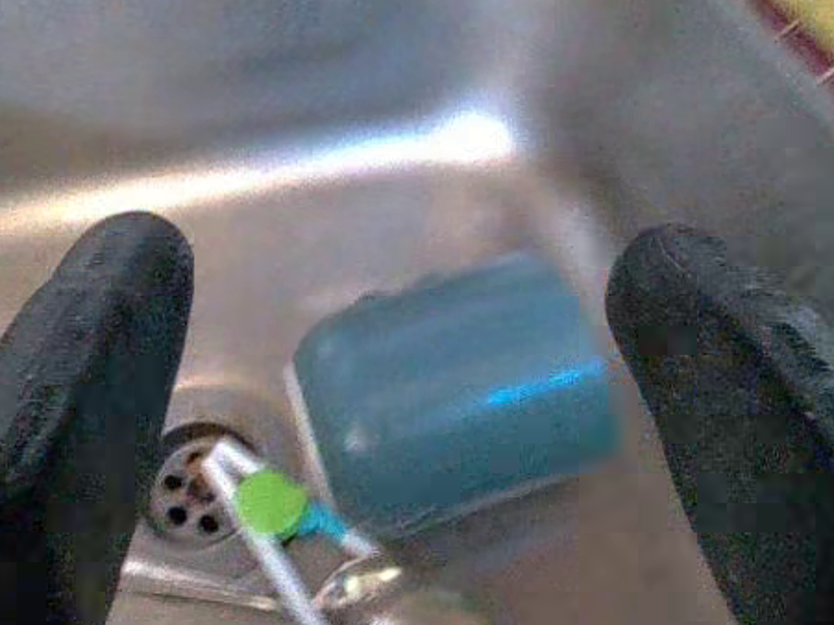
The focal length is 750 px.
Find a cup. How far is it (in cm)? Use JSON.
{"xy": [463, 381], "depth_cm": 21.7}
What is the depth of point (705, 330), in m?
0.078
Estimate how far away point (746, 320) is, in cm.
7.3
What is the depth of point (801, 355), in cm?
6.7
